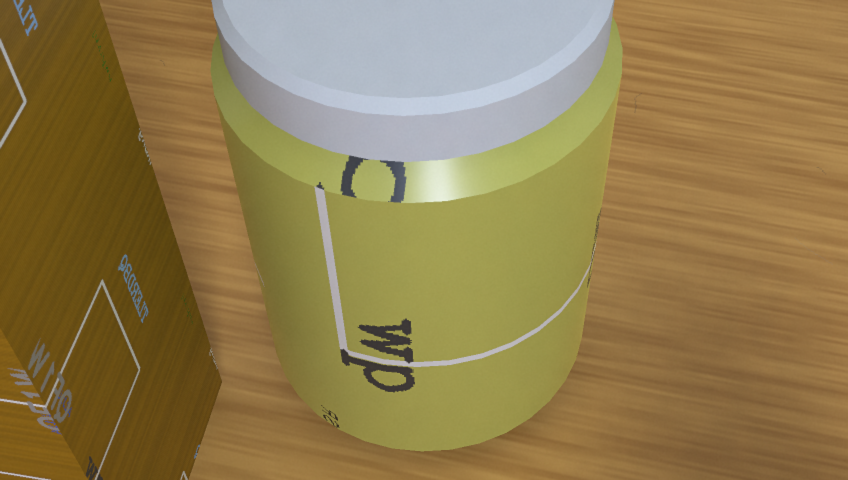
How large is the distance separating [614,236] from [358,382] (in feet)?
0.33

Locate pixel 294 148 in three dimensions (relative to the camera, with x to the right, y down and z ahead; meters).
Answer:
(-0.023, -0.016, 0.196)

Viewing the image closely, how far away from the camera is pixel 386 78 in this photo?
18.2 centimetres

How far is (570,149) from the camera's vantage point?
198 millimetres

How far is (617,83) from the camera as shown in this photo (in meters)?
0.21

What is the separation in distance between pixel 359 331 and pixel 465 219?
0.139 feet

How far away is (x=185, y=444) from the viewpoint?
25.9 cm

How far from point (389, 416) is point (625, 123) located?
0.13 metres

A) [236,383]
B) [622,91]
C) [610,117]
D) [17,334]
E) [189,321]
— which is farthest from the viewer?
[622,91]

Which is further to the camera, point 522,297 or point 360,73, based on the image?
point 522,297

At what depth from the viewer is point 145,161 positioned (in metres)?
0.21

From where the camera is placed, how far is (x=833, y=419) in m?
0.27

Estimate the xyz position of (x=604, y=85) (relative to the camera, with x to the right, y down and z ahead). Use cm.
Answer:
(3.3, -2.9, 20.5)

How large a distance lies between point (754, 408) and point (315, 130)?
0.14 meters

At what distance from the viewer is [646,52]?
1.164 ft

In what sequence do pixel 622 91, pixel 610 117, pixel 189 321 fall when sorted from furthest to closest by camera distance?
pixel 622 91 > pixel 189 321 > pixel 610 117

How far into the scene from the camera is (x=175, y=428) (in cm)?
25.1

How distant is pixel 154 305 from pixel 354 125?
71mm

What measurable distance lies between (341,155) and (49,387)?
6.3 cm

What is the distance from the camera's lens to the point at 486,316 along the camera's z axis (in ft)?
0.73

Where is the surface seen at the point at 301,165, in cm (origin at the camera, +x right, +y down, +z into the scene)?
(-2.2, -1.3, 19.5)

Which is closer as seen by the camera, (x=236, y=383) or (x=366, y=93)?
(x=366, y=93)

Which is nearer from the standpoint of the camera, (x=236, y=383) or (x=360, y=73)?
(x=360, y=73)
